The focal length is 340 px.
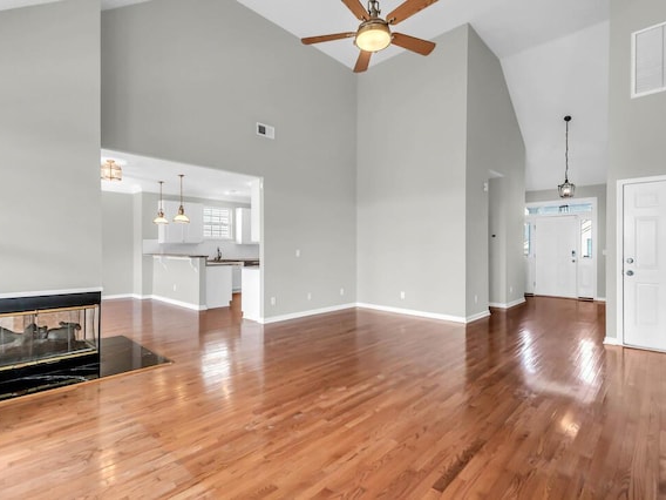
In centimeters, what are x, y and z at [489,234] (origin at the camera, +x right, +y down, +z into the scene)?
(345, -35, 740)

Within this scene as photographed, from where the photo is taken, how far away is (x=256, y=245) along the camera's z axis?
11127mm

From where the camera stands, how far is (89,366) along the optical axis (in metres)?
3.66

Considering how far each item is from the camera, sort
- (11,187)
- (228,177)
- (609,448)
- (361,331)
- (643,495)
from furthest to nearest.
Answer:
(228,177)
(361,331)
(11,187)
(609,448)
(643,495)

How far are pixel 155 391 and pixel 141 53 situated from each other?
158 inches

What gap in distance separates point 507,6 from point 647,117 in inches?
104

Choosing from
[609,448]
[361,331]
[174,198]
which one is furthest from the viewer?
[174,198]

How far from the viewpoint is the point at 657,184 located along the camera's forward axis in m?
3.99

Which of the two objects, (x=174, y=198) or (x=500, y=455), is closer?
(x=500, y=455)

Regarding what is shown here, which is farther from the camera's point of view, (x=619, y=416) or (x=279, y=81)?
(x=279, y=81)

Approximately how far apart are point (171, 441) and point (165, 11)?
5100 mm

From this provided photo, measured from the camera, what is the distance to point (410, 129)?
6308 mm

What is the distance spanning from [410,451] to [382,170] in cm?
551

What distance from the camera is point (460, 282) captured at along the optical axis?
5619 millimetres

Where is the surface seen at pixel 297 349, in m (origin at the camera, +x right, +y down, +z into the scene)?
(-0.45, 1.25, 4.30)

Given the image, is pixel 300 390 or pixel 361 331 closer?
pixel 300 390

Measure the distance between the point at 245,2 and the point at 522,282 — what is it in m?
7.86

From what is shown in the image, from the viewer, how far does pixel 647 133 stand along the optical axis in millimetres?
4042

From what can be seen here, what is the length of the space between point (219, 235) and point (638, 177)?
9.51 m

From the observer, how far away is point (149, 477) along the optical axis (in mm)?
1899

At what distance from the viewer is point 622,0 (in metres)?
4.20

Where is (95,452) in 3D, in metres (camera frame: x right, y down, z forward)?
(-1.48, 1.26, 2.15)

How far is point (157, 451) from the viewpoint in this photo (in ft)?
7.03
